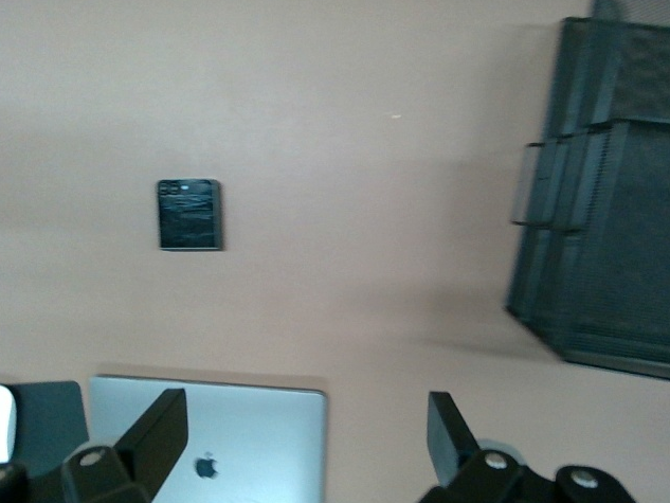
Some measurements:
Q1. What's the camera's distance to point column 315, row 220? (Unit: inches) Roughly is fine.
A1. 19in

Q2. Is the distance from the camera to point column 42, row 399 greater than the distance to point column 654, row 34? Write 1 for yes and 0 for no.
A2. 1

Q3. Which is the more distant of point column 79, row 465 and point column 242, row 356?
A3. point column 242, row 356

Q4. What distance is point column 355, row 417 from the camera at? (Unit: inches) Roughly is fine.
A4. 20in

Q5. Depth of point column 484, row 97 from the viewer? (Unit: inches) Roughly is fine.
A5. 18in

